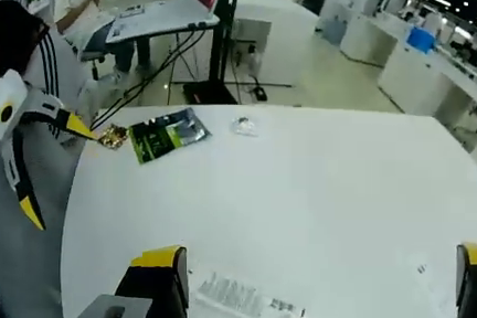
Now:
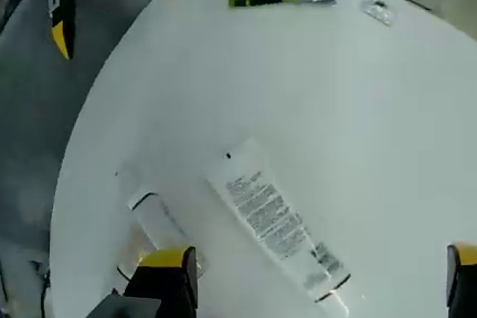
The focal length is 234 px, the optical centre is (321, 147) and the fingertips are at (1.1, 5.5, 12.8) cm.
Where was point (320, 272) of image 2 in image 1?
[284, 314]
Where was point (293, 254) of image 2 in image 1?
[261, 312]
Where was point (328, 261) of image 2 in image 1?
[284, 306]
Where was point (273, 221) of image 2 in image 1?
[238, 298]
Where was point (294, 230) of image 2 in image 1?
[253, 297]
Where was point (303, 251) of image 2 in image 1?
[265, 307]
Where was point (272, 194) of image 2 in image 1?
[229, 283]
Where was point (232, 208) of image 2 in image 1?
[208, 301]
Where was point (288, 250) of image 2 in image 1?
[257, 310]
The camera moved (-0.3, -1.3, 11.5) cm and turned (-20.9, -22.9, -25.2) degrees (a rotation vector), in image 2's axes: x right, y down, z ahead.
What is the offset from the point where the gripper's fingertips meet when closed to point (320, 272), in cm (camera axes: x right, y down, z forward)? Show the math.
In image 1: (284, 314)
Lens distortion: too large to triangulate
Estimated depth ≈ 17.5 cm
Right of the camera ≈ -0.1 cm
Down from the camera ≈ 10.4 cm
Offset = (right, down, depth) − fingertips = (-0.1, 10.4, 17.5) − (1.1, 5.5, 12.8) = (-1.2, 4.9, 4.7) cm
Between the fingers? no
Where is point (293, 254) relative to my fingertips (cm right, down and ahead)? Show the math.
In image 1: (261, 312)
Lens distortion: too large to triangulate
Estimated depth ≈ 17.7 cm
Right of the camera ≈ -2.3 cm
Down from the camera ≈ 8.9 cm
Offset = (right, down, depth) − fingertips = (-2.3, 8.9, 17.7) − (1.1, 5.5, 12.8) = (-3.4, 3.4, 4.9) cm
Between the fingers? no
